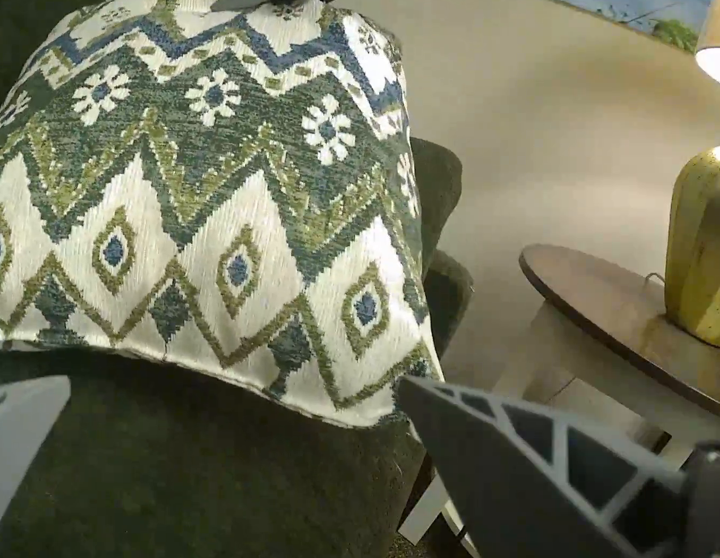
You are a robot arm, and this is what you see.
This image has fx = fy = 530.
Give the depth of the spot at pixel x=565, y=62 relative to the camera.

The camera is 139.1cm from the spot at pixel x=565, y=62.

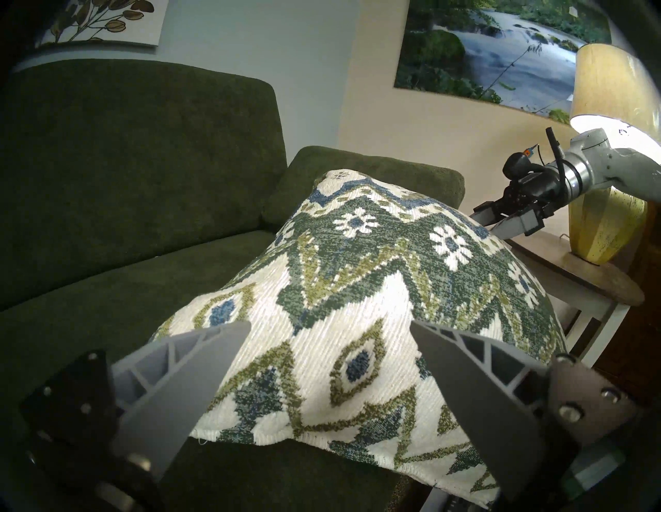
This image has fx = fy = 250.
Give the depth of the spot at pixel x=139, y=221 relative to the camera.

The camera is 45.4cm from the spot at pixel x=139, y=221.

